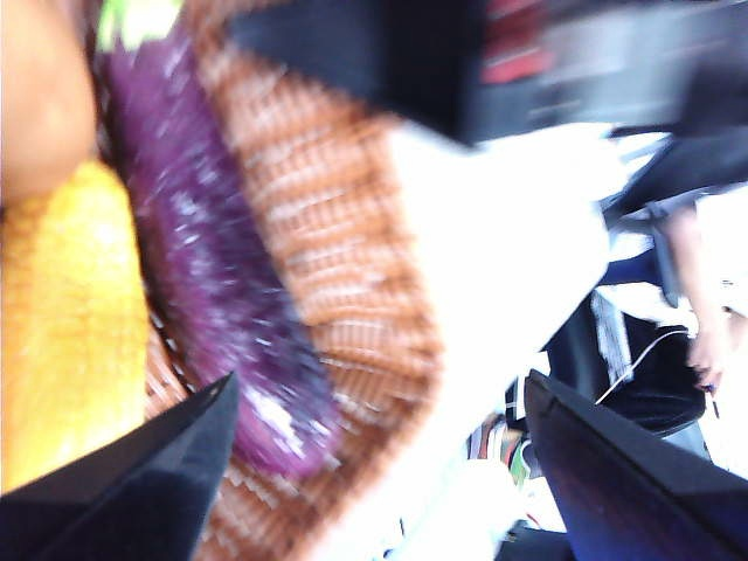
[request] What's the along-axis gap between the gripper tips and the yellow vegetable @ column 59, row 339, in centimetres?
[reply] 3.9
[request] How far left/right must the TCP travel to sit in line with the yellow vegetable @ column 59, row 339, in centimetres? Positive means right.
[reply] -10.4
